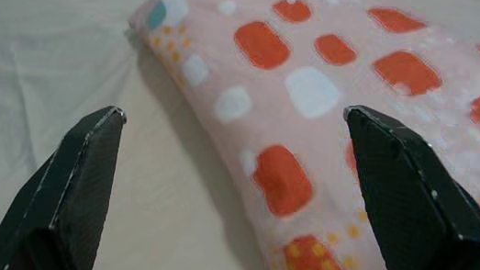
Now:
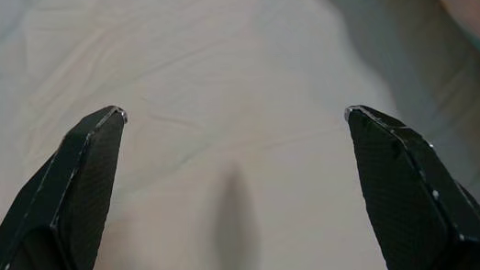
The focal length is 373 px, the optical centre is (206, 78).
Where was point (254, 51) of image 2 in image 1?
[177, 241]
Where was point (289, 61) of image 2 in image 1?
[195, 246]
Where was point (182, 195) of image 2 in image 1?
out of view
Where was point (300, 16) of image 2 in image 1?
[201, 216]
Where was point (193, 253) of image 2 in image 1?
out of view
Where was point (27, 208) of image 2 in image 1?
on the gripper
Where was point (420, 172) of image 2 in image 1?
on the gripper
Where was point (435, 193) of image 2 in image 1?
on the gripper
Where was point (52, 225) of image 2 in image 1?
on the gripper
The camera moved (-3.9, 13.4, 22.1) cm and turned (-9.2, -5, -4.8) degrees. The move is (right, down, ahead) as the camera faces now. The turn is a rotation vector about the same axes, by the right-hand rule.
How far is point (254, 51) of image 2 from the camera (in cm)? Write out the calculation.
In image 1: (177, 241)
Lens distortion: small
With the camera's turn undone = (177, 241) rotated by (9.2, 5, 4.8) degrees = (200, 172)
Parallax in y = 172 - 51 = 121 px
Pixels from centre = 172 - 78 = 94 px
Depth = (focal length * move down - pixels from centre * move ahead) / parallax = (373 * 13.4 - 94 * 22.1) / 121 = (4998.2 - 2077.4) / 121 = 2920.8 / 121 = 24.1 cm
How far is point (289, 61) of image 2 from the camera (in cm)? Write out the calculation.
In image 1: (195, 246)
Lens distortion: small
With the camera's turn undone = (195, 246) rotated by (9.2, 5, 4.8) degrees = (216, 178)
Parallax in y = 178 - 61 = 117 px
Pixels from centre = 178 - 78 = 100 px
Depth = (focal length * move down - pixels from centre * move ahead) / parallax = (373 * 13.4 - 100 * 22.1) / 117 = (4998.2 - 2210) / 117 = 2788.2 / 117 = 23.8 cm
